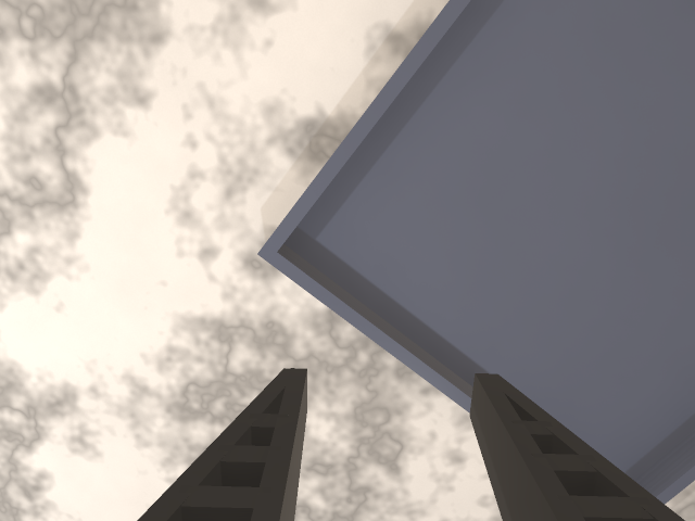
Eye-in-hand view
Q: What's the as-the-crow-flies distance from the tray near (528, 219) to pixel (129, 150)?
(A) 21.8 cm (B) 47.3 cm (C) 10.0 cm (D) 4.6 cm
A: A
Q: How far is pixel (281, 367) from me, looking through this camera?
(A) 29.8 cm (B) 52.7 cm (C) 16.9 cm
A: A
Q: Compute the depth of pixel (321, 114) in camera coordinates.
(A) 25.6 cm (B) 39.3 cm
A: A
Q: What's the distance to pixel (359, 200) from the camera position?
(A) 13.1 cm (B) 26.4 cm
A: B
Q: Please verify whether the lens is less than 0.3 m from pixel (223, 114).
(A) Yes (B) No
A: A
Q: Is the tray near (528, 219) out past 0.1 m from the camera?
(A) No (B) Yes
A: B
